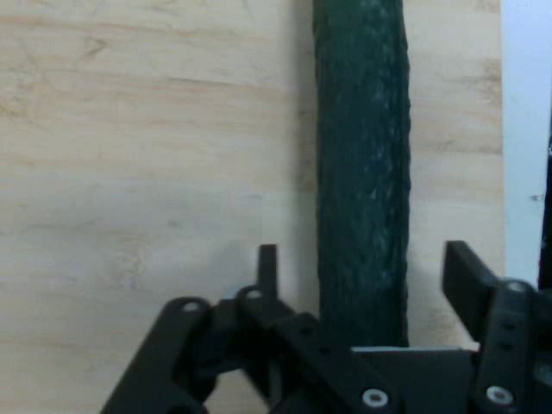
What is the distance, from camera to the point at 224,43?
0.833 feet

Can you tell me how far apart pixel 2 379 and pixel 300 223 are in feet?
0.45

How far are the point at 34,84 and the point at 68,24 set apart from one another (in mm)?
34

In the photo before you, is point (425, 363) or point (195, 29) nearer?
point (425, 363)

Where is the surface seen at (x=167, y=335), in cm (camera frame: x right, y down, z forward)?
(-2.6, 3.1, 12.5)

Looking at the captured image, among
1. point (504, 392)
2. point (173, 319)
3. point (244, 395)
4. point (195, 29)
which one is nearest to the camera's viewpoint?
point (504, 392)

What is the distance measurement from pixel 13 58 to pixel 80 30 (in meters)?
0.03

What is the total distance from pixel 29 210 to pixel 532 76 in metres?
0.24

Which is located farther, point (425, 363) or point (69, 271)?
point (69, 271)

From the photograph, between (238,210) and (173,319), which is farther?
(238,210)

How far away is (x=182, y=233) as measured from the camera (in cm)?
22.8

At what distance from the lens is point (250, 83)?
24.9 centimetres

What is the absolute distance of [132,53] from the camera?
249 mm

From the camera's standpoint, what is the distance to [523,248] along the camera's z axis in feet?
0.77

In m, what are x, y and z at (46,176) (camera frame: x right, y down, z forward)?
(-0.101, -0.013, 0.231)

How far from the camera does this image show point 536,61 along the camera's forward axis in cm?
25.9

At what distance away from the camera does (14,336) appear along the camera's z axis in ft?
0.70

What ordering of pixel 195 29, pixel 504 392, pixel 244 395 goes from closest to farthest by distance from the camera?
pixel 504 392 → pixel 244 395 → pixel 195 29

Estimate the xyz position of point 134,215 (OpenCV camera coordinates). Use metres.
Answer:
(-0.062, 0.004, 0.229)

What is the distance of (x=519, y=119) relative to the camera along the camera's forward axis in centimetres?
25.1

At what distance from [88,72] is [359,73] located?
130 millimetres

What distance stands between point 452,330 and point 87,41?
0.21 metres

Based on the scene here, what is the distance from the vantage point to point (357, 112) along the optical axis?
0.637 feet
